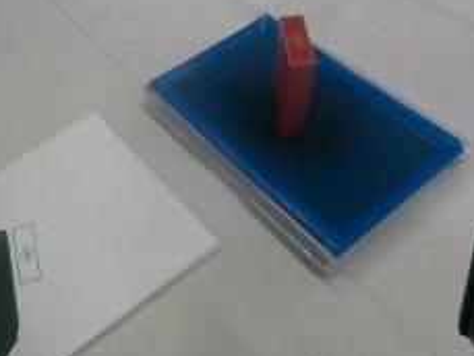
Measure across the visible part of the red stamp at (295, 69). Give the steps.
Real size ≈ 5.1 cm
Opposite edges: (295, 15), (295, 135)
Apparent size = 135 - 15 = 120 px
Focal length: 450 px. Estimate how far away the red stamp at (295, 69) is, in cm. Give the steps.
Depth = focal length · real size / apparent size = 450 · 5.1 / 120 = 19.1 cm
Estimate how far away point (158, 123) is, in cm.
24.4
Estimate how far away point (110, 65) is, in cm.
27.2
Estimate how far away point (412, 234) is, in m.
0.20
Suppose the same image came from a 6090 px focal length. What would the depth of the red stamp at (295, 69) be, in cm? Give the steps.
Depth = focal length · real size / apparent size = 6090 · 5.1 / 120 = 258.8 cm
